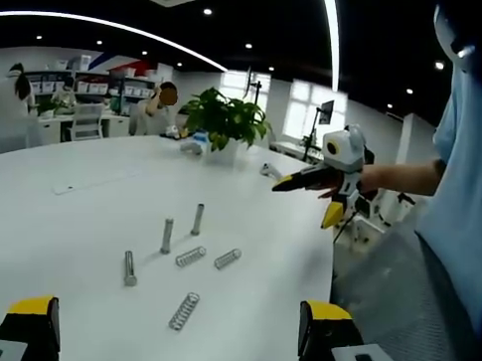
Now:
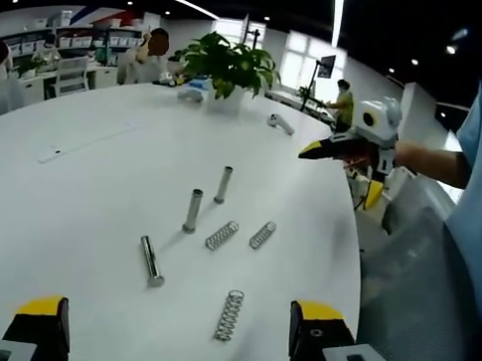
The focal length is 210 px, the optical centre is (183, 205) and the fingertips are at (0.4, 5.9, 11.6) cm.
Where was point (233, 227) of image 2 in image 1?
[201, 251]
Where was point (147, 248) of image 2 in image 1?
[129, 260]
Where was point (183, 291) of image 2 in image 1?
[151, 292]
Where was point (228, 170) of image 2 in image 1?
[200, 207]
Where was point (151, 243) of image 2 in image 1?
[133, 257]
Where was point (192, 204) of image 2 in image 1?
[165, 230]
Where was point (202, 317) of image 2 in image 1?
[162, 311]
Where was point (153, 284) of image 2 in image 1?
[128, 283]
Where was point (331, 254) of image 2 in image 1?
[297, 278]
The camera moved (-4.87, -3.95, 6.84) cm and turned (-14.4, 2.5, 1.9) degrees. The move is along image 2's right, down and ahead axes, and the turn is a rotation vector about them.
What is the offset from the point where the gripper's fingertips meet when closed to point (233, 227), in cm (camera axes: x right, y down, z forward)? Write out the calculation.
In image 1: (201, 251)
Lens distortion: small
Without the rotation = (201, 251) rotated by (14.4, -2.5, -1.9) degrees = (192, 197)
Shift in x = 192 - 233 = -41 px
Pixels from centre = 192 - 183 = 9 px
Depth = (focal length * move right - pixels from centre * move ahead) / shift = (210 * (-4.87) - 9 * 6.84) / (-41) = (-1022.7 - 61.56) / (-41) = -1084.26 / (-41) = 26.4 cm
Right of the camera = (x - centre x) * depth / focal length = (233 - 183) * 26.4 / 210 = 6.3 cm
Down from the camera = (y - centre y) * depth / focal length = (227 - 205) * 26.4 / 210 = 2.8 cm
From the fingertips = (right, down, depth) - fingertips = (6.3, 2.8, 26.4) - (0.4, 5.9, 11.6) = (5.9, -3.1, 14.8) cm
Between the fingers? no
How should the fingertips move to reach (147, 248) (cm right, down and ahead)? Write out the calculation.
In image 1: (129, 260)
Lens distortion: small
Without the rotation = (129, 260) rotated by (14.4, -2.5, -1.9) degrees = (122, 208)
Shift in y = 208 - 248 = -40 px
Pixels from centre = 208 - 205 = 3 px
Depth = (focal length * move down - pixels from centre * move ahead) / shift = (210 * (-3.95) - 3 * 6.84) / (-40) = (-829.5 - 20.52) / (-40) = -850.02 / (-40) = 21.3 cm
Right of the camera = (x - centre x) * depth / focal length = (147 - 183) * 21.3 / 210 = -3.7 cm
Down from the camera = (y - centre y) * depth / focal length = (248 - 205) * 21.3 / 210 = 4.4 cm
From the fingertips = (right, down, depth) - fingertips = (-3.7, 4.4, 21.3) - (0.4, 5.9, 11.6) = (-4.1, -1.5, 9.7) cm
Between the fingers? no
